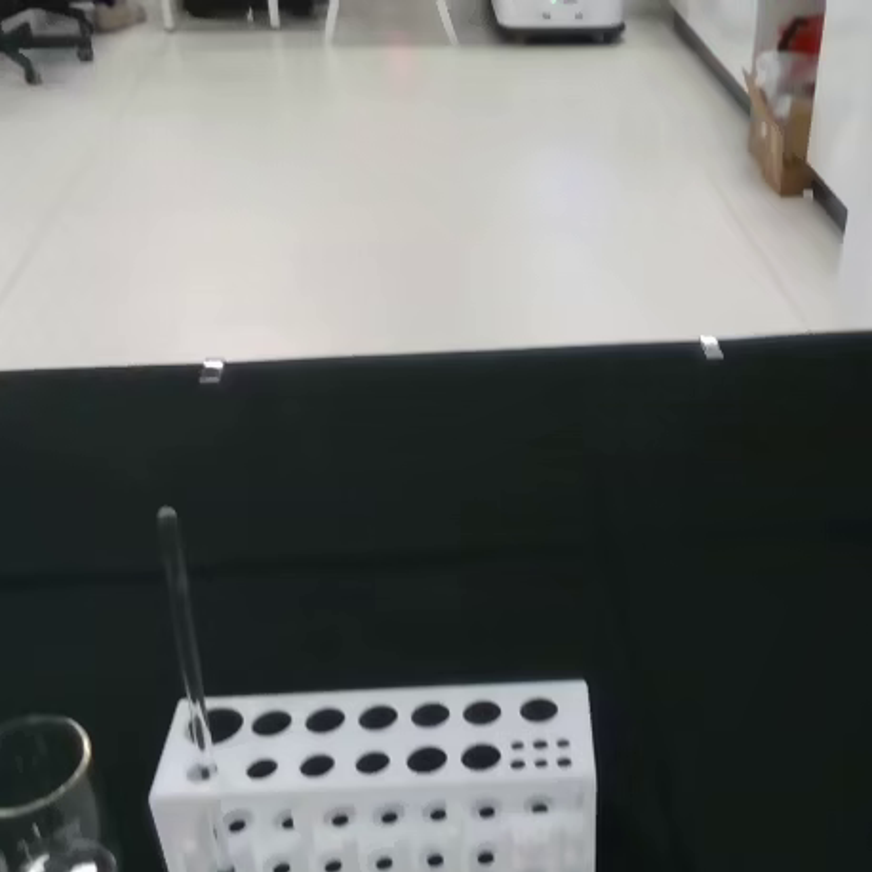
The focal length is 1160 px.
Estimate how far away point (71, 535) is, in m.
0.920
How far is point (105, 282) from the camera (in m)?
3.074
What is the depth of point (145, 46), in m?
5.007
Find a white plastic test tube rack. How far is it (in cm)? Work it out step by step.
Location: (395, 800)
Endpoints: (151, 803), (594, 797)
Apparent size = √((594 - 151)² + (803 - 797)²) = 443 px
True size ≈ 22.6 cm
Depth = focal length × true size / apparent size = 1160 × 22.6 / 443 = 59.2 cm
